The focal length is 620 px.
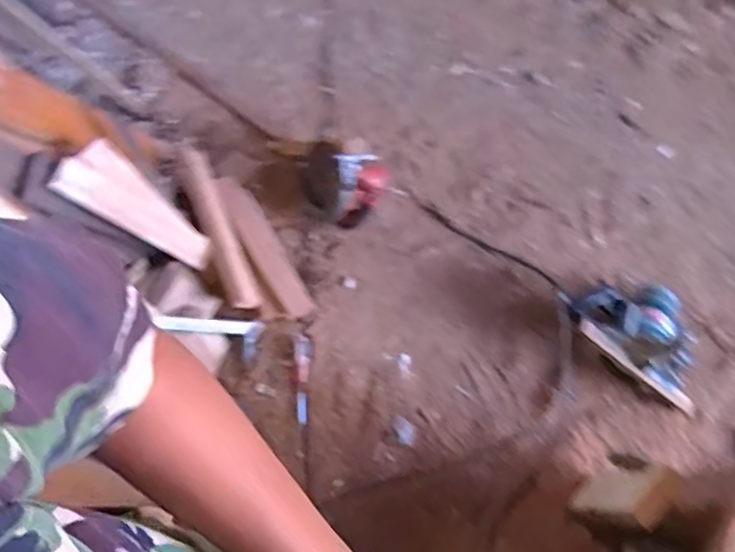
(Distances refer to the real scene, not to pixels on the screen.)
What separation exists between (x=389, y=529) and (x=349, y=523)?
90 mm

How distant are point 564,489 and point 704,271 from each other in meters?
0.644

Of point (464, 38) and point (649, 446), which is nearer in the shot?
point (649, 446)

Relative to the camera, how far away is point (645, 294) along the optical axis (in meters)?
1.428

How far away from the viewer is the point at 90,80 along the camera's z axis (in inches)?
71.14

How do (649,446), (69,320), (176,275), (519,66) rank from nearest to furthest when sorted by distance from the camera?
(69,320) < (649,446) < (176,275) < (519,66)

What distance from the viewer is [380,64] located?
5.987ft

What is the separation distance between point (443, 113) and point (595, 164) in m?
0.439

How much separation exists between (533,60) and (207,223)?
1065 mm

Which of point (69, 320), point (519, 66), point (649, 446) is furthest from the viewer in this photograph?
point (519, 66)

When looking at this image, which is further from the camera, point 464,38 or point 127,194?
point 464,38

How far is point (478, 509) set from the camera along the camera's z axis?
52.18 inches

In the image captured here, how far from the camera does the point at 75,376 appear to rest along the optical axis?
240mm

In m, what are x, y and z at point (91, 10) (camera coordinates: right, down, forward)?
(-0.874, -0.839, 1.945)

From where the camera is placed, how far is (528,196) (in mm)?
1617

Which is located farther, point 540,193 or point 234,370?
point 540,193

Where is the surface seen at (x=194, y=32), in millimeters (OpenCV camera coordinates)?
(-547, -771, 1948)

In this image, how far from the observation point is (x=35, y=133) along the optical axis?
130.5cm

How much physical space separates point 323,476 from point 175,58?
1336 mm

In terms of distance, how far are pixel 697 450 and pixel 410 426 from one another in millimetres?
594

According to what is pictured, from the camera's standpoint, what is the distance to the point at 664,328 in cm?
132.4

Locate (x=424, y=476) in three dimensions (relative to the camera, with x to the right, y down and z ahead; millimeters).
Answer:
(127, 444, 1361)

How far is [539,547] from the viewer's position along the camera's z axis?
4.083 feet
